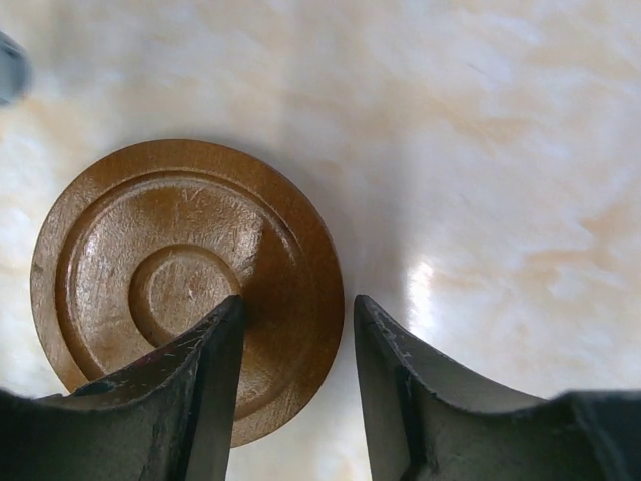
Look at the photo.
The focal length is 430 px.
Q: Which is closer to the camera if you compare the sixth coaster at (186, 291) and the spot at pixel (412, 450)?
A: the spot at pixel (412, 450)
Q: Which is closer to the camera if you compare the spot at pixel (192, 459) and the spot at pixel (277, 275)?
A: the spot at pixel (192, 459)
Q: From this vantage point, how far off is the spot at pixel (323, 173)?
A: 5.8 inches
Q: Depth estimate for the spot at pixel (396, 316), please.
A: 6.1 inches
Q: Camera distance of the spot at pixel (636, 270)?
A: 5.8 inches
